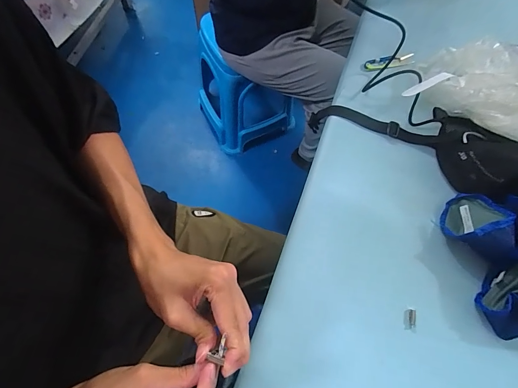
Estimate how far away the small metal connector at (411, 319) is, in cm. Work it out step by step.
Edge pixels: (411, 308), (410, 329)
Real span ≈ 3.2 cm
Span in pixels = √((411 - 410)² + (329 - 308)²) = 21 px
Focal length ≈ 300 px
Depth = focal length · real span / span in pixels = 300 · 3.2 / 21 = 45.7 cm
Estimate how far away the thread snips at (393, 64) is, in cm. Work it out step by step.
Edge pixels: (362, 66), (412, 57)
Real span ≈ 10.5 cm
Span in pixels = √((412 - 362)² + (66 - 57)²) = 51 px
Depth = focal length · real span / span in pixels = 300 · 10.5 / 51 = 61.8 cm
